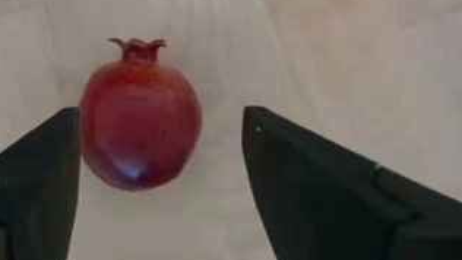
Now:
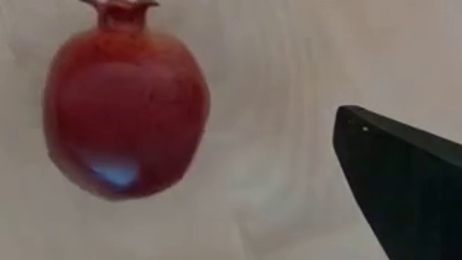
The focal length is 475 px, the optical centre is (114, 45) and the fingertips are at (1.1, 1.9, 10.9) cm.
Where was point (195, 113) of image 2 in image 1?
[190, 125]
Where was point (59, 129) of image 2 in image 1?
[90, 134]
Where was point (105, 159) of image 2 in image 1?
[123, 158]
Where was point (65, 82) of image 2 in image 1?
[96, 99]
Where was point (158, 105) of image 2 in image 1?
[163, 118]
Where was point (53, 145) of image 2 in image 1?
[87, 141]
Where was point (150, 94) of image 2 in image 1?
[157, 109]
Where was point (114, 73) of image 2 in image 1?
[132, 94]
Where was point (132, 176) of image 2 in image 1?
[141, 171]
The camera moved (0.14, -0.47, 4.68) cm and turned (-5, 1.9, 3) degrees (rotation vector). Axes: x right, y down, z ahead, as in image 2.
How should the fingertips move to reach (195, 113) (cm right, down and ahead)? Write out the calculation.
Match in image 1: (190, 125)
Lens distortion: small
Without the rotation = (190, 125) rotated by (5, -1.9, -3) degrees = (176, 79)
Shift in y = 79 − 113 = -34 px
Pixels from centre = 79 − 45 = 34 px
Depth = (focal length × move down − pixels from centre × move ahead) / shift = (475 × (-0.47) − 34 × 4.68) / (-34) = (-223.25 − 159.12) / (-34) = -382.37 / (-34) = 11.2 cm
Right of the camera = (x − centre x) × depth / focal length = (195 − 114) × 11.2 / 475 = 1.9 cm
Down from the camera = (y − centre y) × depth / focal length = (113 − 45) × 11.2 / 475 = 1.6 cm
Offset = (right, down, depth) − fingertips = (1.9, 1.6, 11.2) − (1.1, 1.9, 10.9) = (0.8, -0.3, 0.3) cm
Between the fingers? yes
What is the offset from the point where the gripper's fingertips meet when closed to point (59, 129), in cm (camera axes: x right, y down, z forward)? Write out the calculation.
Match in image 1: (90, 134)
Lens distortion: small
Without the rotation = (90, 134) rotated by (5, -1.9, -3) degrees = (78, 93)
Shift in y = 93 − 129 = -36 px
Pixels from centre = 93 − 45 = 48 px
Depth = (focal length × move down − pixels from centre × move ahead) / shift = (475 × (-0.47) − 48 × 4.68) / (-36) = (-223.25 − 224.64) / (-36) = -447.89 / (-36) = 12.4 cm
Right of the camera = (x − centre x) × depth / focal length = (59 − 114) × 12.4 / 475 = -1.4 cm
Down from the camera = (y − centre y) × depth / focal length = (129 − 45) × 12.4 / 475 = 2.2 cm
Offset = (right, down, depth) − fingertips = (-1.4, 2.2, 12.4) − (1.1, 1.9, 10.9) = (-2.5, 0.3, 1.5) cm
Between the fingers? maybe
